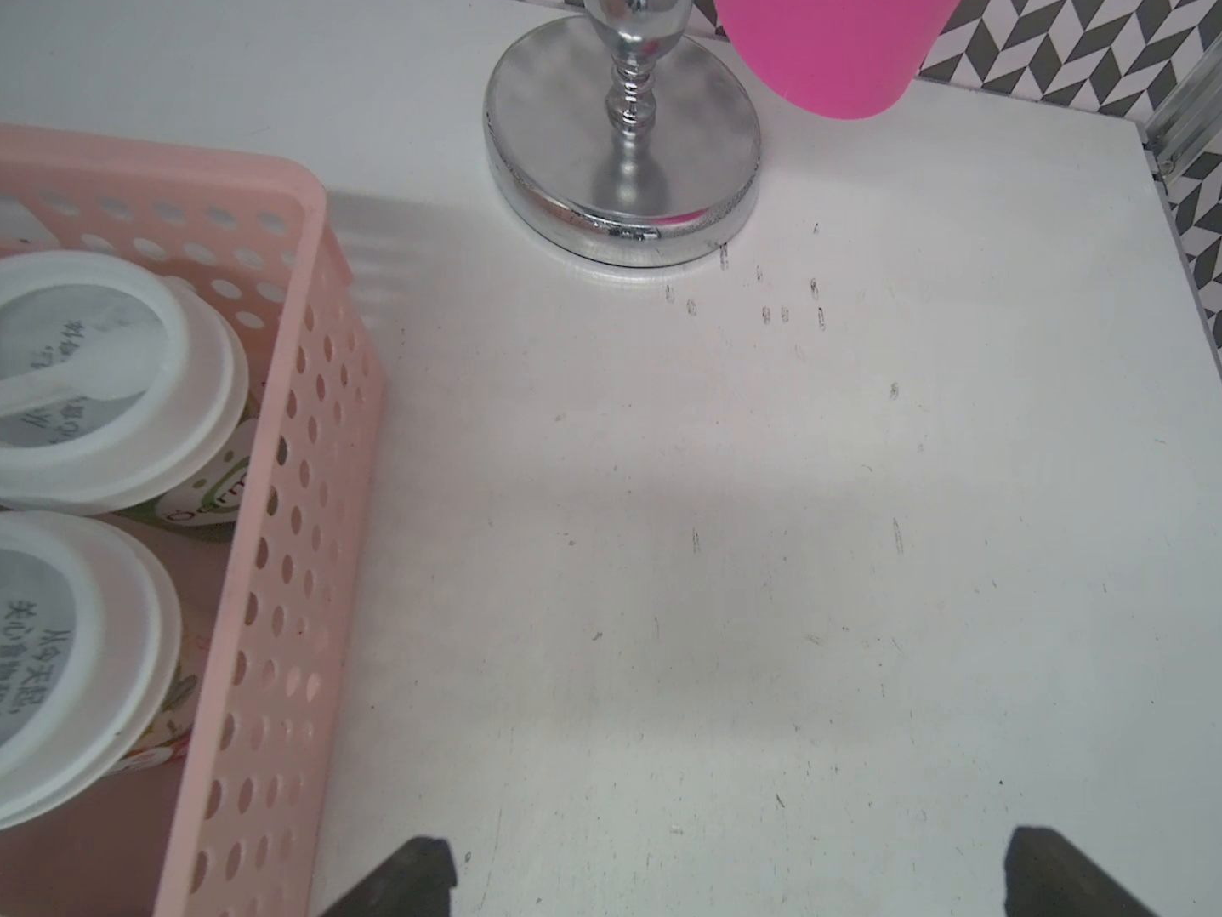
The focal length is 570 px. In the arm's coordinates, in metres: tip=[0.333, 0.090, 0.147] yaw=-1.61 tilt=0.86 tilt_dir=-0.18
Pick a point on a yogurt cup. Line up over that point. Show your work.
Yogurt cup: at (14, 639)
Spot straight below the gripper: (644, 806)
Gap right in the picture ~ -0.167 m
Gap up in the picture ~ 0.039 m
Picture right, in the arm's axes = (cos(yaw), sin(yaw)) = (cos(-1.61), sin(-1.61)) = (-0.039, -0.999)
Picture up, in the arm's axes = (-sin(yaw), cos(yaw)) = (0.999, -0.039)
Move = gap right * picture right + gap up * picture up = -0.167 * (-0.039, -0.999) + 0.039 * (0.999, -0.039) = (0.045, 0.165) m
New position = tip + move = (0.333, 0.090) + (0.045, 0.165) = (0.378, 0.255) m
Distance to move = sqrt(0.045**2 + 0.165**2) = 0.171 m
Lined up already (within 0.02 m)? 0.171 >= 0.02, so no
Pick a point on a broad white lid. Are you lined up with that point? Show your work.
Broad white lid: at (99, 454)
Spot straight below the gripper: (644, 806)
Gap right in the picture ~ -0.155 m
Gap up in the picture ~ 0.083 m
Picture right, in the arm's axes = (cos(yaw), sin(yaw)) = (cos(-1.61), sin(-1.61)) = (-0.039, -0.999)
Picture up, in the arm's axes = (-sin(yaw), cos(yaw)) = (0.999, -0.039)
Move = gap right * picture right + gap up * picture up = -0.155 * (-0.039, -0.999) + 0.083 * (0.999, -0.039) = (0.089, 0.152) m
New position = tip + move = (0.333, 0.090) + (0.089, 0.152) = (0.422, 0.242) m
Distance to move = sqrt(0.089**2 + 0.152**2) = 0.176 m
Lined up (within 0.02 m)? 0.176 >= 0.02, so no
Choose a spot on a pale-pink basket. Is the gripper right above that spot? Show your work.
Pale-pink basket: at (218, 217)
Spot straight below the gripper: (644, 806)
Gap right in the picture ~ -0.153 m
Gap up in the picture ~ 0.167 m
Picture right, in the arm's axes = (cos(yaw), sin(yaw)) = (cos(-1.61), sin(-1.61)) = (-0.039, -0.999)
Picture up, in the arm's axes = (-sin(yaw), cos(yaw)) = (0.999, -0.039)
Move = gap right * picture right + gap up * picture up = -0.153 * (-0.039, -0.999) + 0.167 * (0.999, -0.039) = (0.173, 0.146) m
New position = tip + move = (0.333, 0.090) + (0.173, 0.146) = (0.506, 0.236) m
Distance to move = sqrt(0.173**2 + 0.146**2) = 0.226 m
Lined up (within 0.02 m)? 0.226 >= 0.02, so no
